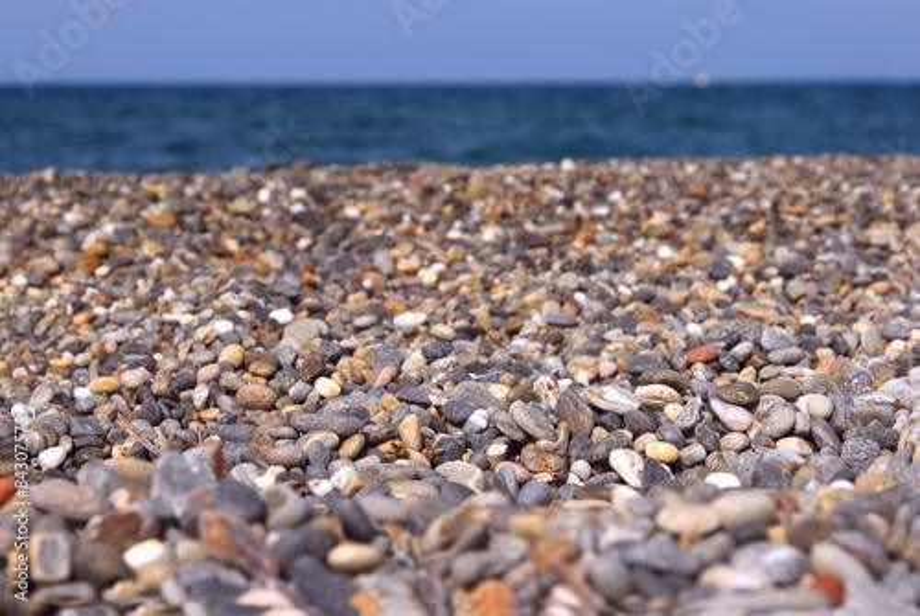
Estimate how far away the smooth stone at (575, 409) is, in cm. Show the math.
Opposite edges: (560, 393), (591, 433)
True size ≈ 15.8 cm
Size in the image = √((591 - 560)² + (433 - 393)²) = 51 px
Focal length ≈ 850 px
Depth = focal length × true size / size in the image = 850 × 15.8 / 51 = 263.3 cm
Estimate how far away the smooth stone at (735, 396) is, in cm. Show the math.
Opposite edges: (717, 387), (759, 399)
True size ≈ 13.9 cm
Size in the image = √((759 - 717)² + (399 - 387)²) = 44 px
Depth = focal length × true size / size in the image = 850 × 13.9 / 44 = 268.5 cm
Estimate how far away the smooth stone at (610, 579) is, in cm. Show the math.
Opposite edges: (612, 552), (612, 600)
True size ≈ 7.9 cm
Size in the image = 600 - 552 = 48 px
Depth = focal length × true size / size in the image = 850 × 7.9 / 48 = 139.9 cm
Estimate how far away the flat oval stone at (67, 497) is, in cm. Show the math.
Opposite edges: (28, 489), (104, 510)
True size ≈ 15.0 cm
Size in the image = √((104 - 28)² + (510 - 489)²) = 79 px
Depth = focal length × true size / size in the image = 850 × 15.0 / 79 = 161.4 cm
